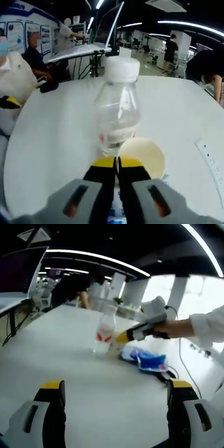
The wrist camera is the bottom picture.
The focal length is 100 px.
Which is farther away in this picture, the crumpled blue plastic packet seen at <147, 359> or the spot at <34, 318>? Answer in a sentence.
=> From the camera's viewpoint, the farther of the crumpled blue plastic packet seen at <147, 359> and the spot at <34, 318> is the spot at <34, 318>.
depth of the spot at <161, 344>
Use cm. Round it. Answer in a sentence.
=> From the lens, the spot at <161, 344> is about 71 cm away.
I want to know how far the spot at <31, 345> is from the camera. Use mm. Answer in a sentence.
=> The camera is separated from the spot at <31, 345> by 266 mm.
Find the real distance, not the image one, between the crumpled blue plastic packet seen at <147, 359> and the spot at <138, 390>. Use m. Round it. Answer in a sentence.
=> As the crow flies, the crumpled blue plastic packet seen at <147, 359> to the spot at <138, 390> is 0.14 m.
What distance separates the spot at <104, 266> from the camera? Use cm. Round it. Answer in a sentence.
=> From where the picture was taken, the spot at <104, 266> is about 428 cm away.
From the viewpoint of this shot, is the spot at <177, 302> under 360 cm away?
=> Yes.
